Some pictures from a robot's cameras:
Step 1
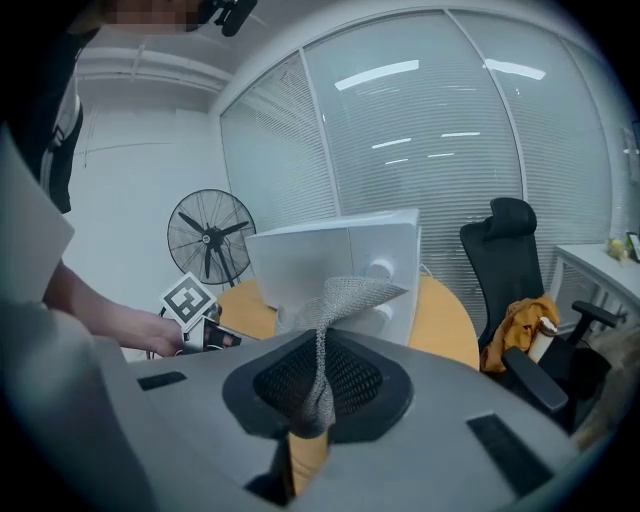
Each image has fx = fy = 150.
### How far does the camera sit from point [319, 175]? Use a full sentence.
Point [319, 175] sits 0.892 m from the camera.

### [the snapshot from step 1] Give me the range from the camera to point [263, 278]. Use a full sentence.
The distance between the lens and point [263, 278] is 0.443 m.

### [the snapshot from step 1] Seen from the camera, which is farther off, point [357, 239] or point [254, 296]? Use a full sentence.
Of point [357, 239] and point [254, 296], the one sitting further away is point [254, 296].

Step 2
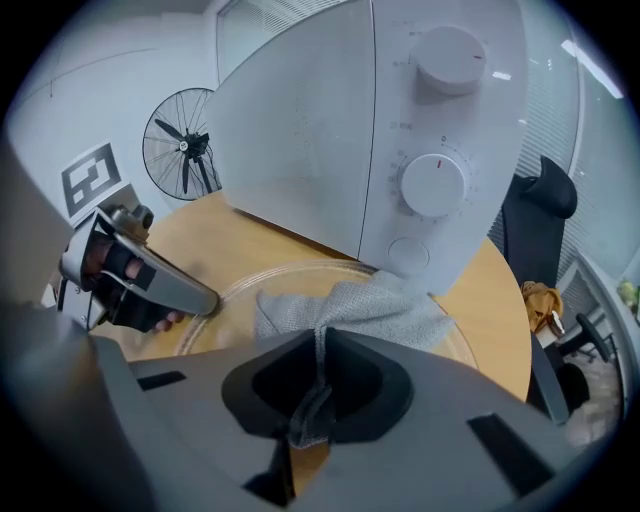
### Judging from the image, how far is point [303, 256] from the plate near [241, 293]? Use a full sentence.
As the crow flies, point [303, 256] to the plate near [241, 293] is 0.092 m.

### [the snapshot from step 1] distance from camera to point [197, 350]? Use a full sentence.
Point [197, 350] sits 0.146 m from the camera.

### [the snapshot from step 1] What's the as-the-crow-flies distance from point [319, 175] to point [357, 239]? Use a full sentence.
The distance from point [319, 175] to point [357, 239] is 0.828 m.

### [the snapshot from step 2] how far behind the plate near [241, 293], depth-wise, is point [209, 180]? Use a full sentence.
The depth of point [209, 180] exceeds that of the plate near [241, 293] by 0.768 m.

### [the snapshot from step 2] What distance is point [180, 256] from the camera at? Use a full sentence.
Seen from the camera, point [180, 256] lies at a depth of 0.228 m.

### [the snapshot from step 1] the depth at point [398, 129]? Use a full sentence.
Point [398, 129] has a depth from the camera of 0.594 m.

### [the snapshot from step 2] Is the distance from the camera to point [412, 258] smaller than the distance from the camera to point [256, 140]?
yes

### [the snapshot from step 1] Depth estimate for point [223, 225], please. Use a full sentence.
Point [223, 225] sits 1.078 m from the camera.

